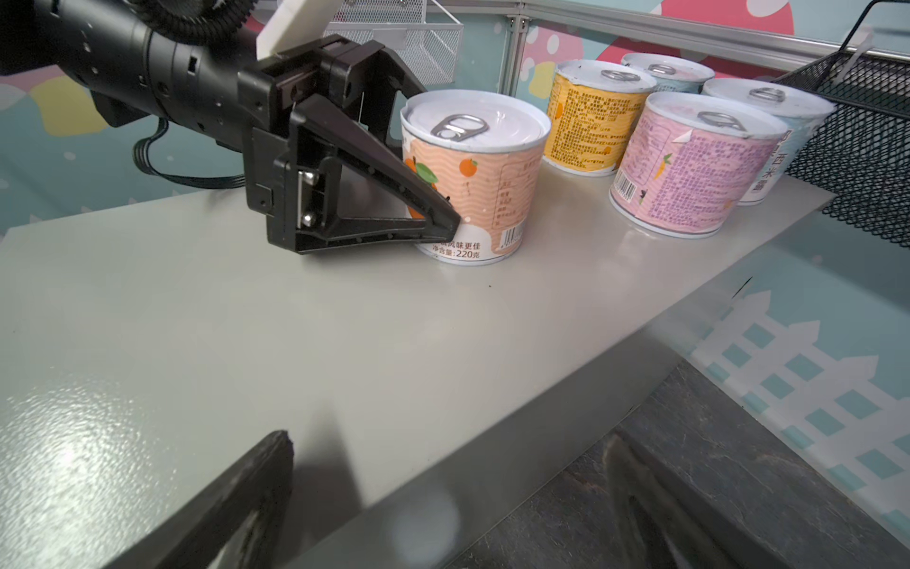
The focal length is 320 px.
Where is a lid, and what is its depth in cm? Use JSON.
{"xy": [472, 121], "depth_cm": 16.1}
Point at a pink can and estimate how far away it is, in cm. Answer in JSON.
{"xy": [703, 143], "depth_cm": 17.5}
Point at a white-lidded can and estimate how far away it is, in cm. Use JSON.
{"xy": [794, 105], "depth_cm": 21.2}
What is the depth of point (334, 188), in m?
0.149
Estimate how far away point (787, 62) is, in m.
0.375
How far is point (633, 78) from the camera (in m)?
0.247
